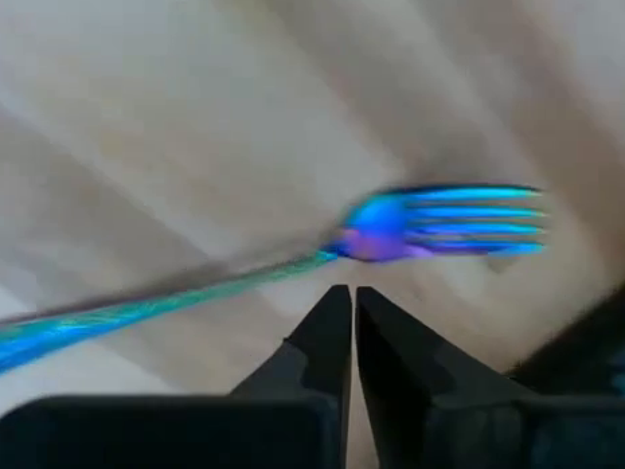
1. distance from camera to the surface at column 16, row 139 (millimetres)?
106 millimetres
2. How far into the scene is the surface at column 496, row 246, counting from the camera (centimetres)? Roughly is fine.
14 centimetres
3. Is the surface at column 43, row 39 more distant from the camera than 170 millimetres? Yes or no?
no
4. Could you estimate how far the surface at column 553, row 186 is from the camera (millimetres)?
139 millimetres
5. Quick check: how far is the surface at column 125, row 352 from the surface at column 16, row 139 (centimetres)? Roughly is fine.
7 centimetres
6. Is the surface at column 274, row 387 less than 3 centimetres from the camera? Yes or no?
no
